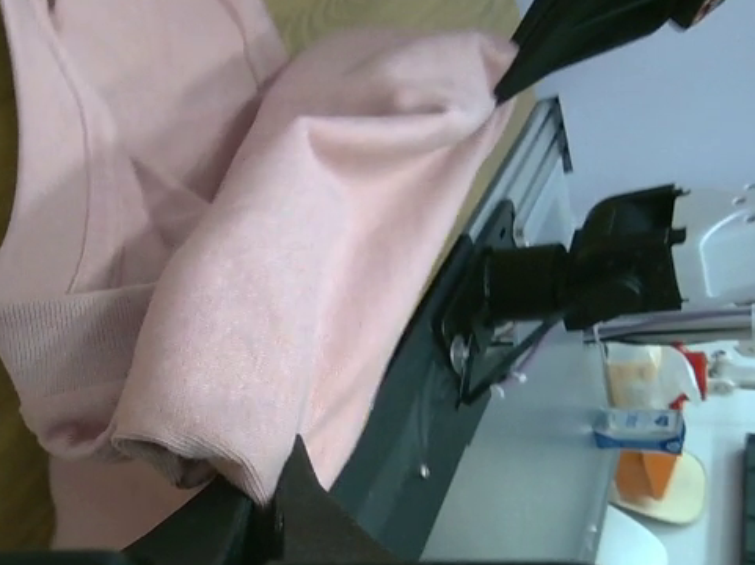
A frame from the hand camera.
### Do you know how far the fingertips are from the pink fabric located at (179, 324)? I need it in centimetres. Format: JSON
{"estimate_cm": 4.0}

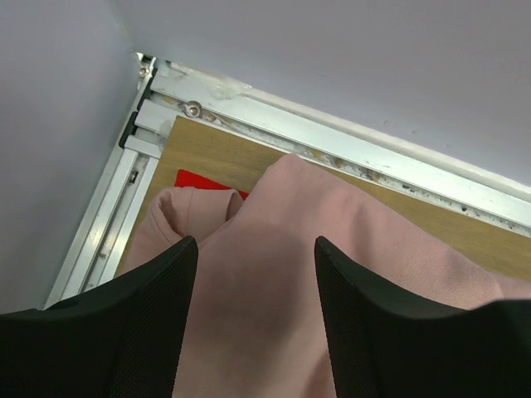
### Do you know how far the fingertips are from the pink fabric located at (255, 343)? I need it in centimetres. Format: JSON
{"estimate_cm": 5.0}

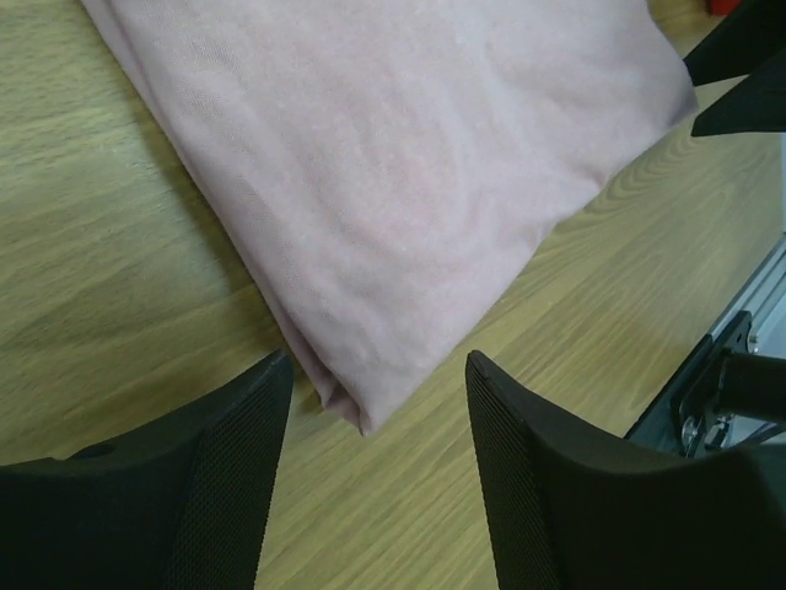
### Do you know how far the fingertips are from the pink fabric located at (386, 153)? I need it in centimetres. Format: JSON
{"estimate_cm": 7.7}

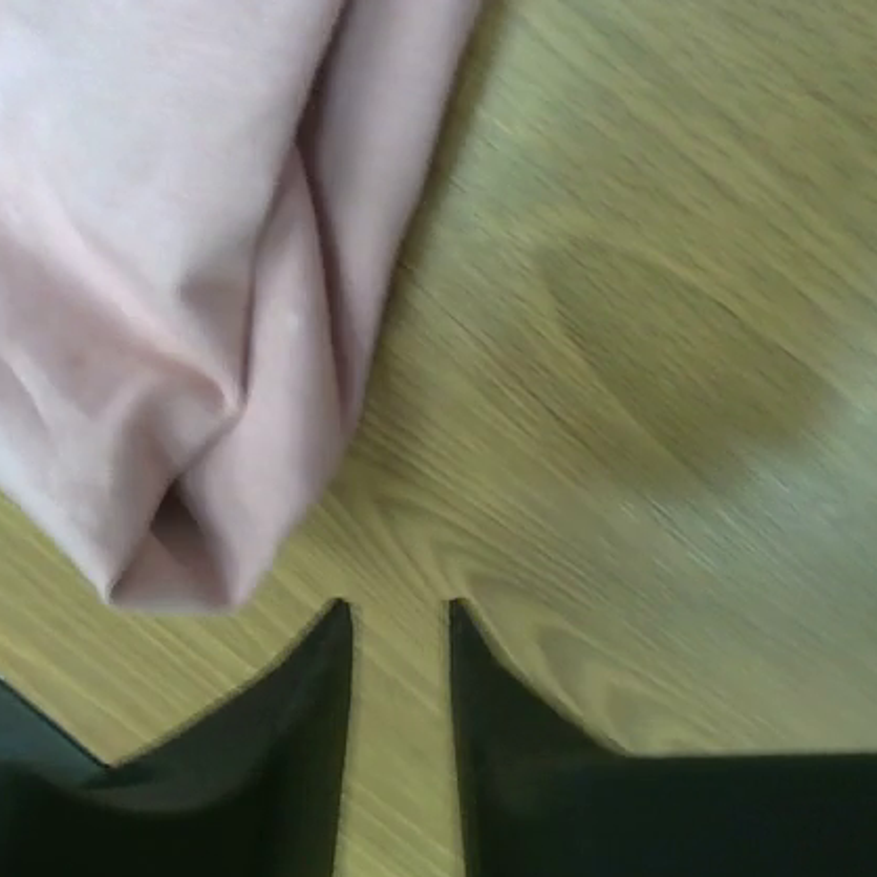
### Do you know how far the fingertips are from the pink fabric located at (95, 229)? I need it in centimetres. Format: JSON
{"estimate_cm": 8.5}

